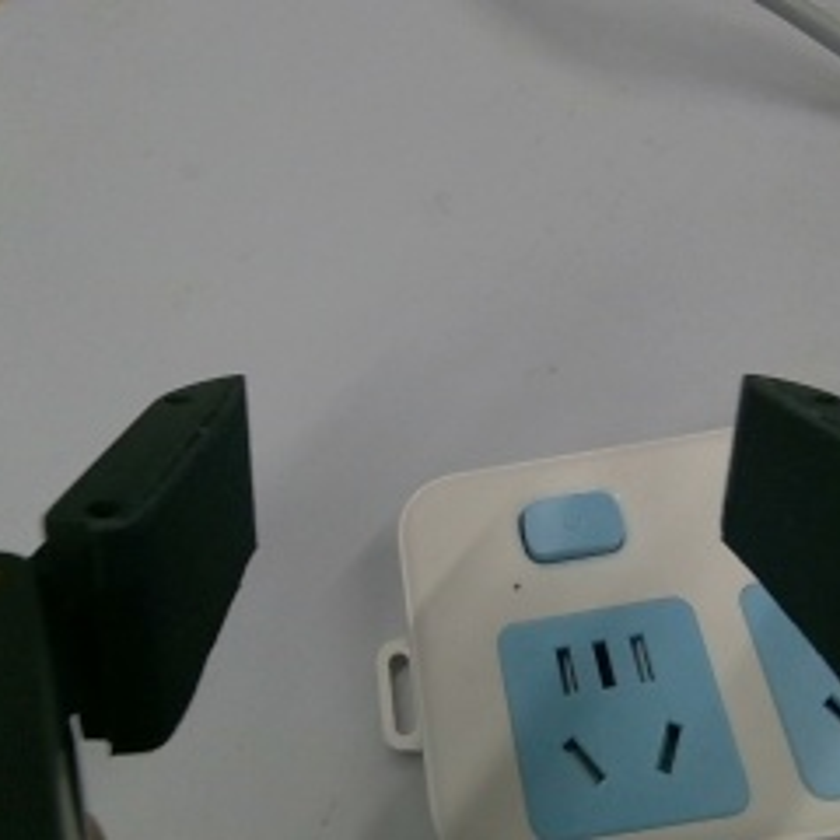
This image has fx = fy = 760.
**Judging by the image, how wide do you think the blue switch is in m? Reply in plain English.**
Around 0.012 m across.

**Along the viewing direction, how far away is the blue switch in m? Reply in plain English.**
0.140 m from the camera.

